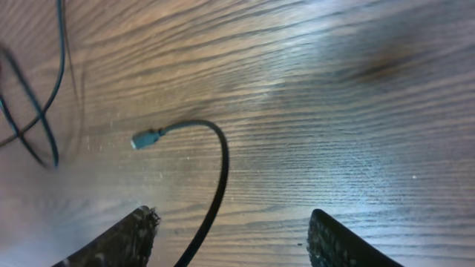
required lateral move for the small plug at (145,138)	left
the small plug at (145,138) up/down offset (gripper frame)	down by 2.4 centimeters
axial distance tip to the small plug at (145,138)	12.2 centimeters
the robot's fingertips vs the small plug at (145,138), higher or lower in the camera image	lower
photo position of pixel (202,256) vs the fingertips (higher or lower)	lower
